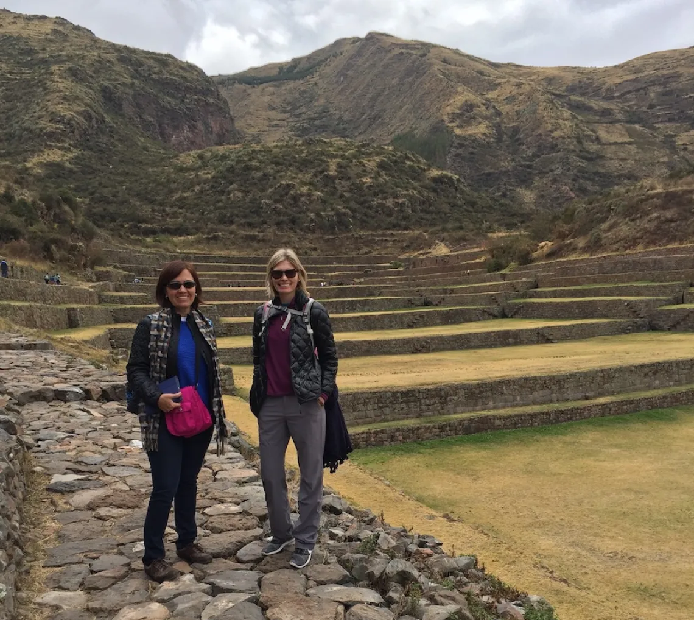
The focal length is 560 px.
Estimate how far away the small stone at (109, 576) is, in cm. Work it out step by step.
Edge pixels: (83, 586), (129, 571)
Physical size ≈ 27.4 cm
Size in pixels = √((129 - 83)² + (586 - 571)²) = 48 px
Depth = focal length · physical size / size in pixels = 560 · 27.4 / 48 = 319.7 cm
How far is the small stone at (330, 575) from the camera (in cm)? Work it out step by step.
Edge pixels: (305, 574), (348, 573)
Physical size ≈ 25.9 cm
Size in pixels = √((348 - 305)² + (574 - 573)²) = 43 px
Depth = focal length · physical size / size in pixels = 560 · 25.9 / 43 = 337.3 cm
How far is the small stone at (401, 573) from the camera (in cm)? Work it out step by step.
Edge pixels: (383, 574), (419, 574)
Physical size ≈ 22.0 cm
Size in pixels = 419 - 383 = 36 px
Depth = focal length · physical size / size in pixels = 560 · 22.0 / 36 = 342.2 cm
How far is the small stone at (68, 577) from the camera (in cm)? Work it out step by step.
Edge pixels: (46, 579), (89, 574)
Physical size ≈ 25.0 cm
Size in pixels = √((89 - 46)² + (579 - 574)²) = 43 px
Depth = focal length · physical size / size in pixels = 560 · 25.0 / 43 = 325.6 cm
